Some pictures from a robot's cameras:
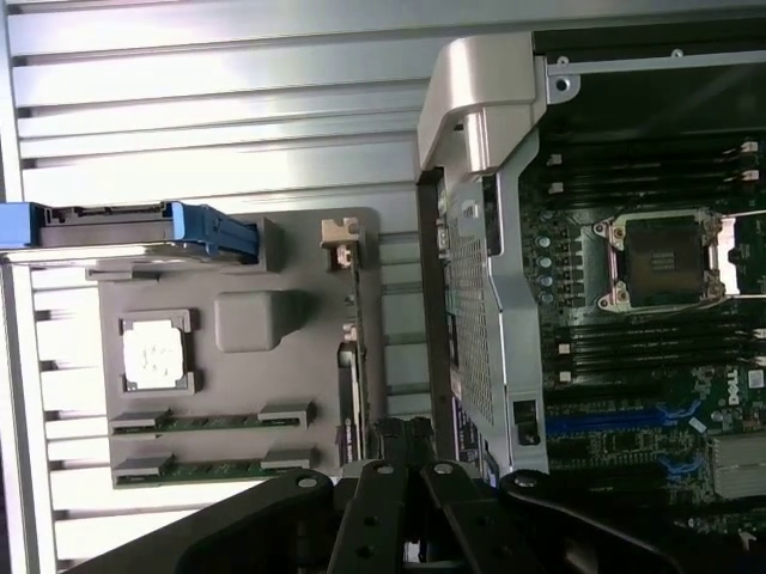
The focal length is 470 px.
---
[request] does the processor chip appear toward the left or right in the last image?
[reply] Right.
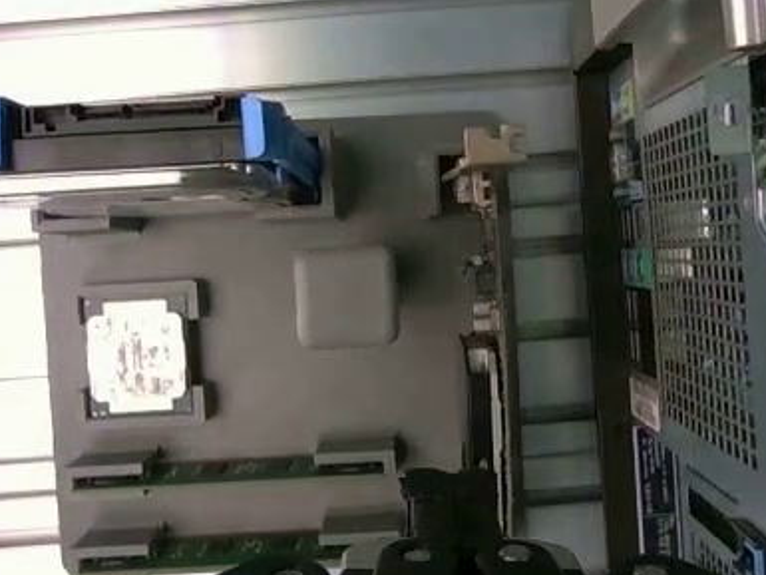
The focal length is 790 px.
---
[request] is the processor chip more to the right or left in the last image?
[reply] Left.
